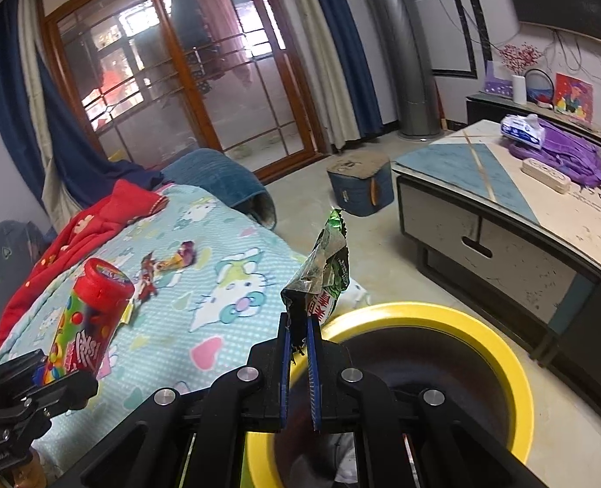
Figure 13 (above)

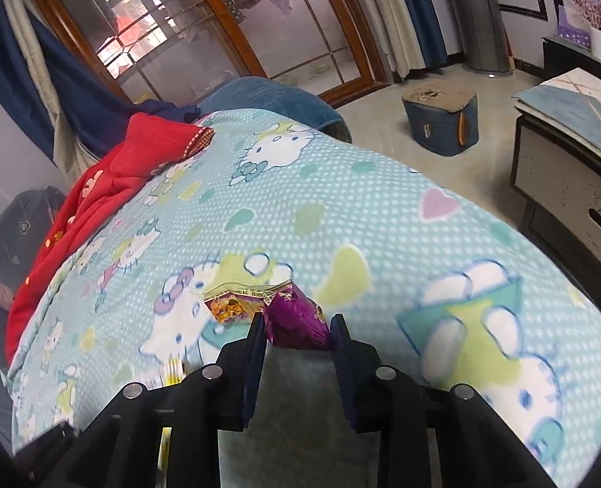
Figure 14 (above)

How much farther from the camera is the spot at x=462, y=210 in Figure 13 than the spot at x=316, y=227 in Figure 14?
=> 42.4 cm
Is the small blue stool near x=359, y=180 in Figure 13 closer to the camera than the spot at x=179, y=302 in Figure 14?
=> no
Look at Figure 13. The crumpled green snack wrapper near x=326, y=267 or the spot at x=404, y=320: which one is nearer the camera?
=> the crumpled green snack wrapper near x=326, y=267
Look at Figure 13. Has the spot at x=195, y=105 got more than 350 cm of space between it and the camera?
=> no
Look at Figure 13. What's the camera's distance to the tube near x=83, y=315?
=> 10.1 cm
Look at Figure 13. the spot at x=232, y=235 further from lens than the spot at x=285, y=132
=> no
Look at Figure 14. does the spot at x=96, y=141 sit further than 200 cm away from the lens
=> no
